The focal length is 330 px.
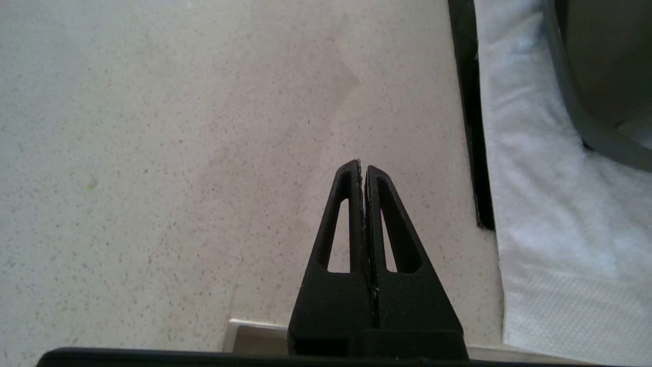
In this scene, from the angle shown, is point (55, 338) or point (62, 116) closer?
point (55, 338)

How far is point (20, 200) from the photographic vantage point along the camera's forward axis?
32.6cm

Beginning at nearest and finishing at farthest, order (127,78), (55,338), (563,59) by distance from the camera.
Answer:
(55,338), (563,59), (127,78)

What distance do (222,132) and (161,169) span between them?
0.075 metres

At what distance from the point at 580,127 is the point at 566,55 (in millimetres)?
76

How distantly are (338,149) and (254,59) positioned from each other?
176 mm

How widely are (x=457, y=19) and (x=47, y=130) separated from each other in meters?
0.546

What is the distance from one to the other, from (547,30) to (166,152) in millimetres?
434

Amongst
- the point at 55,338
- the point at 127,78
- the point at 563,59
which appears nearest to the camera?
the point at 55,338

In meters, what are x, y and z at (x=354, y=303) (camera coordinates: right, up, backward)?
(0.007, -0.027, -0.078)

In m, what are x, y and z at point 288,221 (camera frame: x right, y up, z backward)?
(-0.037, -0.033, -0.319)

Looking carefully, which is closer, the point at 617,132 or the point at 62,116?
the point at 617,132

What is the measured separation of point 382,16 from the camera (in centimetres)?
48.6

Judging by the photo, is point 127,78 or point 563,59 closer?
point 563,59

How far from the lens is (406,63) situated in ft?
1.426

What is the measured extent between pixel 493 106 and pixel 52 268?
1.576ft

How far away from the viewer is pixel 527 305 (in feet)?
0.938

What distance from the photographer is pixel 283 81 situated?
410mm

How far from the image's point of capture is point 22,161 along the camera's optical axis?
0.348 m

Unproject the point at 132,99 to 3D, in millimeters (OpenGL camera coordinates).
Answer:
(-230, 105, -391)

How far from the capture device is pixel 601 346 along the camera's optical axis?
0.884ft

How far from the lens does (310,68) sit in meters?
0.424

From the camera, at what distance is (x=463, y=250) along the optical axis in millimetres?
309
